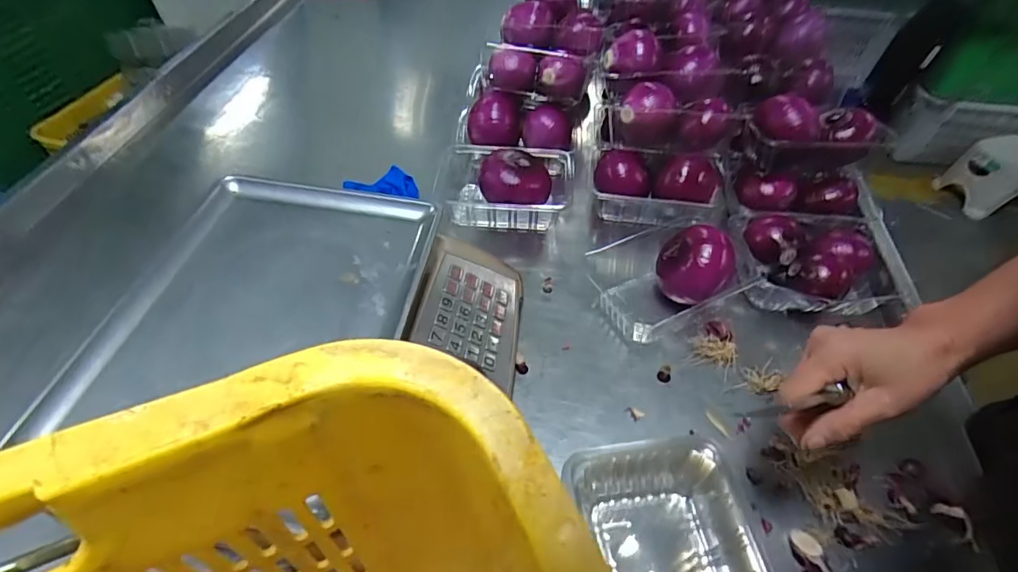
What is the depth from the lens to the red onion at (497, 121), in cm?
75.5
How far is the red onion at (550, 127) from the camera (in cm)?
78.3
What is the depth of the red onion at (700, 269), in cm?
59.4
